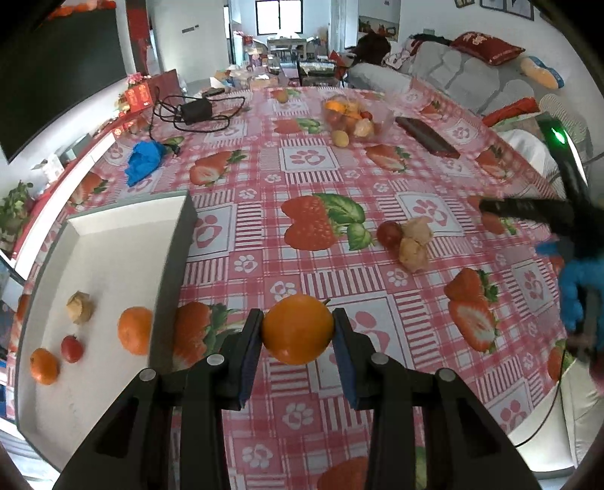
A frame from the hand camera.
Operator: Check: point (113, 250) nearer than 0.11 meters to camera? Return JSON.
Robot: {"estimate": false}
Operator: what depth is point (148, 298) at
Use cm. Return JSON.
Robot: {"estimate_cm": 16.9}
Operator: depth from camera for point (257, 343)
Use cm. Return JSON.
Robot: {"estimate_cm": 9.8}
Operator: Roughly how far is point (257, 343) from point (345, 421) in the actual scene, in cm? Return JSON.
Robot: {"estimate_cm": 8.7}
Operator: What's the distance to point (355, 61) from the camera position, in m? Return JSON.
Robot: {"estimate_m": 1.818}
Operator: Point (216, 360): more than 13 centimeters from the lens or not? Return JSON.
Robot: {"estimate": false}
